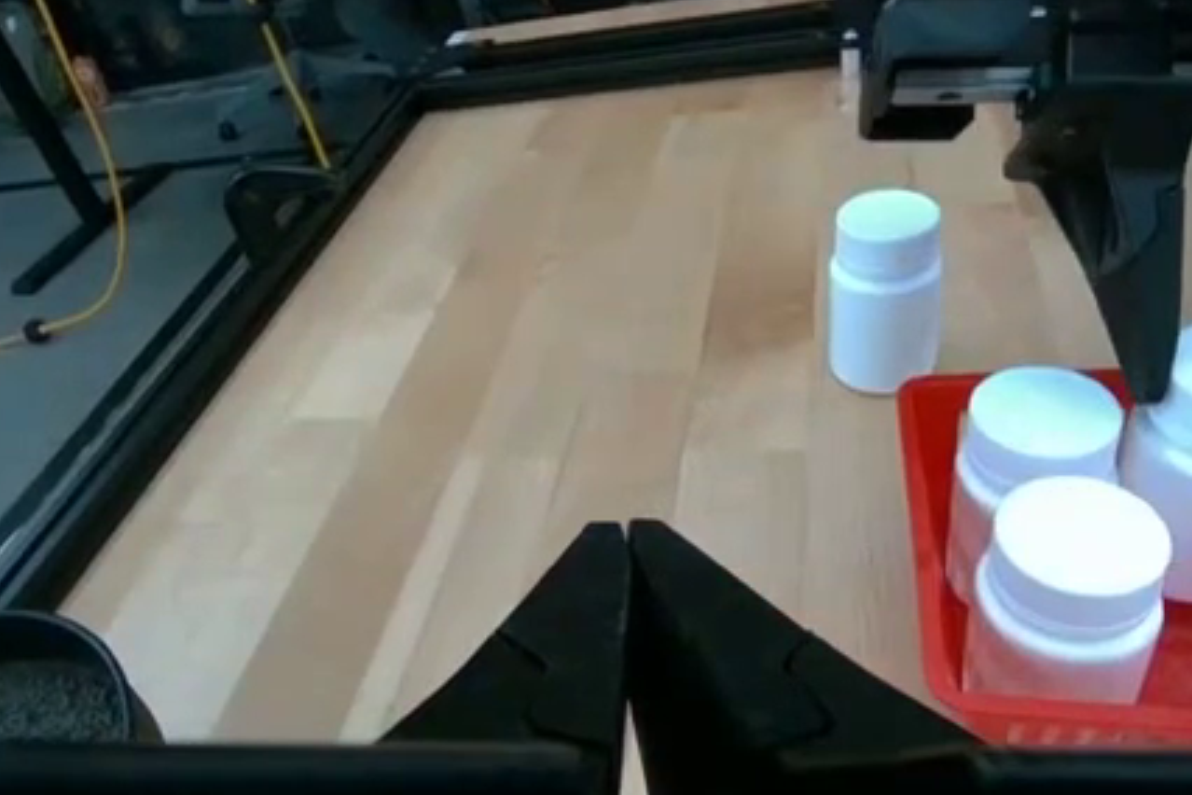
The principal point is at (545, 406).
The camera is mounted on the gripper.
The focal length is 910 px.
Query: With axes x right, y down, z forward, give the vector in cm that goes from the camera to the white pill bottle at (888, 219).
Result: (11.8, -6.4, 31.2)
